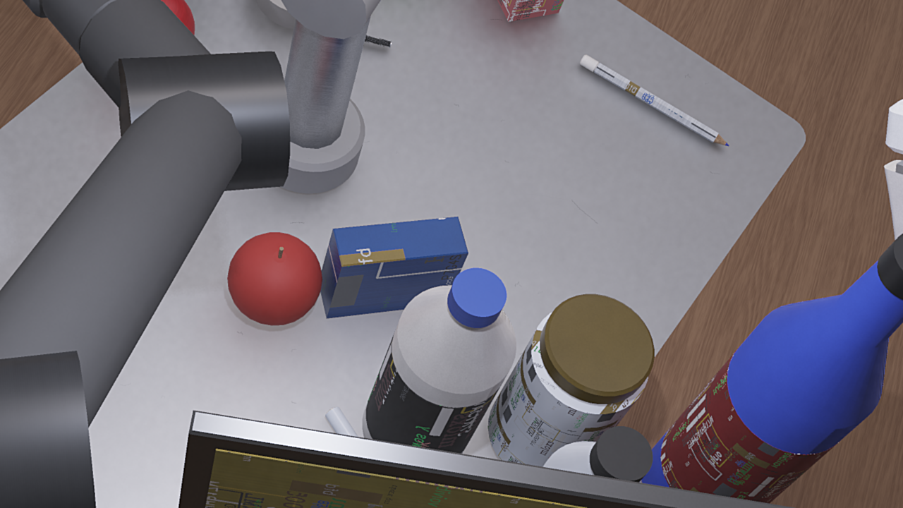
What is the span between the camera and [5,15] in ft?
3.234

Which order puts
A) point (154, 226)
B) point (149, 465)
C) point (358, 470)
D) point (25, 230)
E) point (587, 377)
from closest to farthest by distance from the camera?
point (358, 470) → point (154, 226) → point (587, 377) → point (149, 465) → point (25, 230)

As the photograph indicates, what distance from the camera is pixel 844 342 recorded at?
0.706 metres

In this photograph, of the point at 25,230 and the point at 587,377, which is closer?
the point at 587,377

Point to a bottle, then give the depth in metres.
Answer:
(443, 365), 0.760 metres

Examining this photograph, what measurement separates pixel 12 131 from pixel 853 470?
616mm

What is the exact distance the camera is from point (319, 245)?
944mm

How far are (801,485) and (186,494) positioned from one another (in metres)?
0.574

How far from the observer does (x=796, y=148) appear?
108.3 centimetres

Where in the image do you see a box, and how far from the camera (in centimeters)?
(389, 264), 87.1 centimeters

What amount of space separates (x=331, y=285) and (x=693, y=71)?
38.0cm

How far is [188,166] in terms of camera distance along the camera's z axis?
57.5cm

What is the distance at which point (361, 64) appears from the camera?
3.386 ft

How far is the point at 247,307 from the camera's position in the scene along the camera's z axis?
872 millimetres

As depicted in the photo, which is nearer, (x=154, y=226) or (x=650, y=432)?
(x=154, y=226)

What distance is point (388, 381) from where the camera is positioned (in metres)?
0.806

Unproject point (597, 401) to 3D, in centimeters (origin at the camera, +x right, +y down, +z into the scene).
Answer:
(8.3, 8.4, 78.6)

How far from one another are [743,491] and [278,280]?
309mm

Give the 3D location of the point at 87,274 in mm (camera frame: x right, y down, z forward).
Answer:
(-127, 7, 482)
